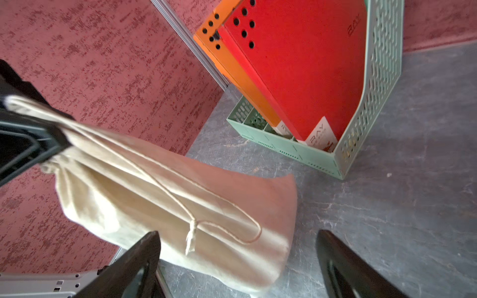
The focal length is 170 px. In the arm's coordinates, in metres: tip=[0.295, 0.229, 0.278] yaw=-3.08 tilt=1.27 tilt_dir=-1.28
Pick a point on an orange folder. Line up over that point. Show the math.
Orange folder: at (207, 39)
Going straight down, the gripper lands at: (339, 284)
Gap right in the picture ≈ -0.037 m
Gap up in the picture ≈ 0.287 m
Picture right, in the arm's axes = (cos(yaw), sin(yaw)) = (cos(-3.08), sin(-3.08)) = (-0.998, -0.062)
Picture up, in the arm's axes = (-sin(yaw), cos(yaw)) = (0.062, -0.998)
Move = gap right * picture right + gap up * picture up = -0.037 * (-0.998, -0.062) + 0.287 * (0.062, -0.998) = (0.055, -0.284) m
New position = tip + move = (0.295, 0.229) + (0.055, -0.284) = (0.350, -0.055) m
Length of the move = sqrt(0.055^2 + (-0.284)^2) = 0.289 m
Lined up already (within 0.02 m)? 0.289 >= 0.02, so no
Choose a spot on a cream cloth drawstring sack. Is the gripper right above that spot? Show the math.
Cream cloth drawstring sack: at (131, 188)
Going straight down, the gripper lands at: (339, 284)
Gap right in the picture ≈ -0.065 m
Gap up in the picture ≈ 0.032 m
Picture right, in the arm's axes = (cos(yaw), sin(yaw)) = (cos(-3.08), sin(-3.08)) = (-0.998, -0.062)
Picture up, in the arm's axes = (-sin(yaw), cos(yaw)) = (0.062, -0.998)
Move = gap right * picture right + gap up * picture up = -0.065 * (-0.998, -0.062) + 0.032 * (0.062, -0.998) = (0.067, -0.028) m
New position = tip + move = (0.295, 0.229) + (0.067, -0.028) = (0.362, 0.201) m
Length of the move = sqrt(0.067^2 + (-0.028)^2) = 0.073 m
Lined up (within 0.02 m)? 0.073 >= 0.02, so no
